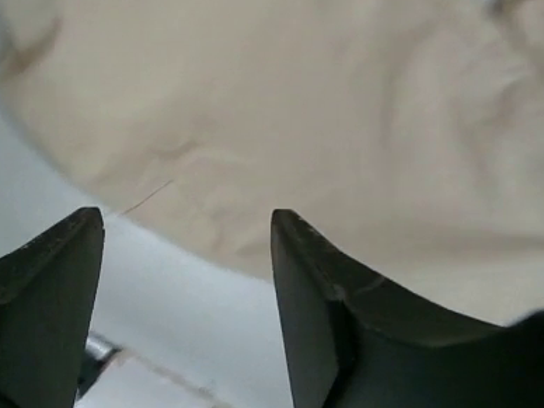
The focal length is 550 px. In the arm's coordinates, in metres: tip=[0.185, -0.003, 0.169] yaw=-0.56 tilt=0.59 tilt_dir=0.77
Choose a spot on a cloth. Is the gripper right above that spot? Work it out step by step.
Cloth: at (323, 27)
Going straight down, the gripper lands at: (157, 94)
Offset right in the picture ≈ 0.095 m
Offset up in the picture ≈ 0.036 m
Picture right, in the arm's axes = (cos(yaw), sin(yaw)) = (cos(-0.56), sin(-0.56)) = (0.847, -0.531)
Picture up, in the arm's axes = (-sin(yaw), cos(yaw)) = (0.531, 0.847)
Move = offset right × picture right + offset up × picture up = 0.095 × (0.847, -0.531) + 0.036 × (0.531, 0.847) = (0.100, -0.020) m
New position = tip + move = (0.185, -0.003) + (0.100, -0.020) = (0.285, -0.023) m
Distance to move = √(0.100² + (-0.020)²) = 0.102 m
Lined up (within 0.02 m)? 0.102 ≥ 0.02, so no
